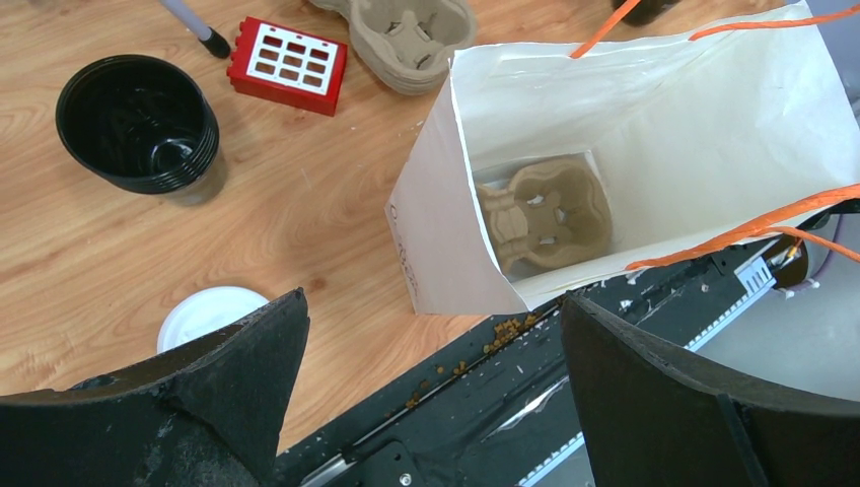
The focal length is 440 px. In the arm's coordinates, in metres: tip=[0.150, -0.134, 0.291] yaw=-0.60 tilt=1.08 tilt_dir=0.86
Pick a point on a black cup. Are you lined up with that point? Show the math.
Black cup: at (135, 117)
Where the gripper would land if it went straight down: (372, 316)
Error right in the image: about -0.195 m
Error up in the image: about 0.147 m
Image right, in the arm's axes = (cos(yaw), sin(yaw)) = (cos(-0.60), sin(-0.60)) = (0.825, -0.565)
Image up, in the arm's axes = (-sin(yaw), cos(yaw)) = (0.565, 0.825)
Move = error right * image right + error up * image up = -0.195 * (0.825, -0.565) + 0.147 * (0.565, 0.825) = (-0.078, 0.231) m
Goal = tip + move = (0.150, -0.134) + (-0.078, 0.231) = (0.072, 0.097) m
Distance to move = sqrt((-0.078)^2 + 0.231^2) = 0.244 m
Lined up (within 0.02 m)? 0.244 >= 0.02, so no
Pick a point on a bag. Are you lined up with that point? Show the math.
Bag: at (703, 116)
Where the gripper would land if it went straight down: (372, 316)
Error right in the image: about 0.209 m
Error up in the image: about 0.137 m
Image right, in the arm's axes = (cos(yaw), sin(yaw)) = (cos(-0.60), sin(-0.60)) = (0.825, -0.565)
Image up, in the arm's axes = (-sin(yaw), cos(yaw)) = (0.565, 0.825)
Move = error right * image right + error up * image up = 0.209 * (0.825, -0.565) + 0.137 * (0.565, 0.825) = (0.250, -0.005) m
Goal = tip + move = (0.150, -0.134) + (0.250, -0.005) = (0.400, -0.139) m
Distance to move = sqrt(0.250^2 + (-0.005)^2) = 0.250 m
Lined up (within 0.02 m)? 0.250 >= 0.02, so no
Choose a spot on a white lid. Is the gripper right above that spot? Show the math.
White lid: at (213, 306)
Where the gripper would land if it went straight down: (372, 316)
Error right in the image: about -0.136 m
Error up in the image: about 0.004 m
Image right, in the arm's axes = (cos(yaw), sin(yaw)) = (cos(-0.60), sin(-0.60)) = (0.825, -0.565)
Image up, in the arm's axes = (-sin(yaw), cos(yaw)) = (0.565, 0.825)
Move = error right * image right + error up * image up = -0.136 * (0.825, -0.565) + 0.004 * (0.565, 0.825) = (-0.110, 0.080) m
Goal = tip + move = (0.150, -0.134) + (-0.110, 0.080) = (0.040, -0.054) m
Distance to move = sqrt((-0.110)^2 + 0.080^2) = 0.136 m
Lined up (within 0.02 m)? 0.136 >= 0.02, so no
